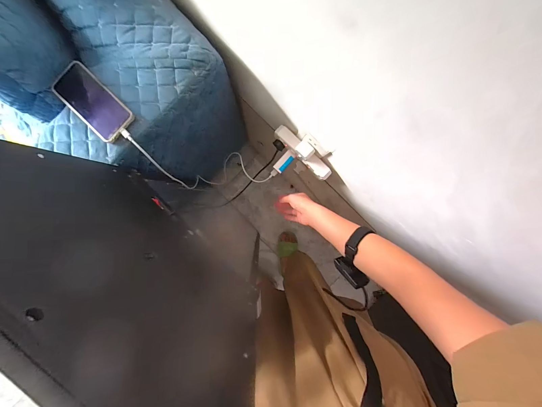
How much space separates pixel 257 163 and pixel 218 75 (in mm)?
823

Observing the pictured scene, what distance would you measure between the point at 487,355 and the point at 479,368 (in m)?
0.01

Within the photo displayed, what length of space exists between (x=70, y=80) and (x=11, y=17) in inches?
4.63

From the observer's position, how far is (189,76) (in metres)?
0.49

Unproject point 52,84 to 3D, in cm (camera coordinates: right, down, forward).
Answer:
(-44.6, -24.3, 49.4)

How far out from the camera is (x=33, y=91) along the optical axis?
0.49m

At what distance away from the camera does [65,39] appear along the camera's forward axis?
565 mm

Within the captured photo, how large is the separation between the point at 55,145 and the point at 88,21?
256 mm

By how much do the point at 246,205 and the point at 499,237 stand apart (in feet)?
3.76

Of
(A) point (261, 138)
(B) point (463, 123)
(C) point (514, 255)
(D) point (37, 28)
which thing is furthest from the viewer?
(A) point (261, 138)

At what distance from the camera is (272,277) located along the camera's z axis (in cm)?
139.2

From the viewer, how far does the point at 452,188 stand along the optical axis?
0.31 meters

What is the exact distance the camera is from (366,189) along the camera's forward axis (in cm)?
57.6

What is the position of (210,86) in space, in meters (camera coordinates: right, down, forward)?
(-0.133, -0.259, 0.536)

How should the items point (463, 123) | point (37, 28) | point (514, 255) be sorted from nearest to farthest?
1. point (463, 123)
2. point (514, 255)
3. point (37, 28)

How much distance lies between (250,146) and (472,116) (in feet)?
3.71

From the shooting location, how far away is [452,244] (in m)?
0.45

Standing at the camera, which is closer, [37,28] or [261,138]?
[37,28]

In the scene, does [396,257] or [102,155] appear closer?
[396,257]

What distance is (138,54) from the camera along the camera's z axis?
0.48 metres

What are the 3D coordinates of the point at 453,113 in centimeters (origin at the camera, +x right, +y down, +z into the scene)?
(17.4, -8.6, 23.1)

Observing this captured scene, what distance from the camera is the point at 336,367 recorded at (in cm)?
46.1

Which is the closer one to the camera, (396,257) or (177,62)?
(396,257)
